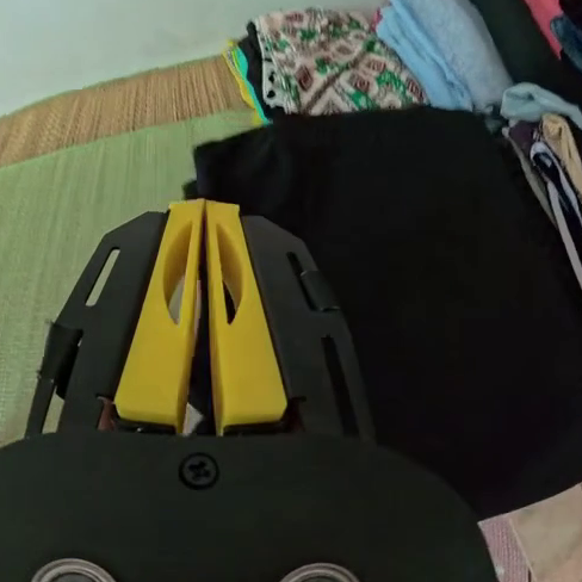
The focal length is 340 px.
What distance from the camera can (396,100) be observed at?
57.1 cm

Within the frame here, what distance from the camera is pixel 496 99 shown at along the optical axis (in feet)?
1.791

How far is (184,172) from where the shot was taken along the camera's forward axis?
567 millimetres

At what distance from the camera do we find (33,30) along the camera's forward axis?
0.516m

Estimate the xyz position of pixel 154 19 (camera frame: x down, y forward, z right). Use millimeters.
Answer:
(-684, 616, -318)

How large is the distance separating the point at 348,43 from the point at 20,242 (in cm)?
83.1

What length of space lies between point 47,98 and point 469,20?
1.152 meters

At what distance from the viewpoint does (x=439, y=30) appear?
53.9 cm

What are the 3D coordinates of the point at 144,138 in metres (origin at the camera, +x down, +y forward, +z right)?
(-0.319, 0.616, -0.305)

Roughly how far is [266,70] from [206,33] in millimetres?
315

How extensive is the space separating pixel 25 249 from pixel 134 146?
0.317m

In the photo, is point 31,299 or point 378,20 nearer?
point 31,299

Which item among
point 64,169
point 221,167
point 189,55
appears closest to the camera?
point 221,167

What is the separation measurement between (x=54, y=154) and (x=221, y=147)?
1.935ft

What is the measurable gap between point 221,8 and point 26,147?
643 mm

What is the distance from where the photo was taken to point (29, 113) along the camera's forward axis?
69.2 cm

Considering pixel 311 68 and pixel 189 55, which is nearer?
pixel 311 68

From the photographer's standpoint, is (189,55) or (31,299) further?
(189,55)

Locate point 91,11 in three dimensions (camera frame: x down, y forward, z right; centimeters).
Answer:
(-69.2, 53.7, -47.3)

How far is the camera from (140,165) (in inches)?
23.05

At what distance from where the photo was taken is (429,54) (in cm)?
58.6

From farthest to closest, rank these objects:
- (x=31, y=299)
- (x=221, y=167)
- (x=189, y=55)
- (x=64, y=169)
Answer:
(x=189, y=55) → (x=64, y=169) → (x=31, y=299) → (x=221, y=167)

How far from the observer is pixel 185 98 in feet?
2.253
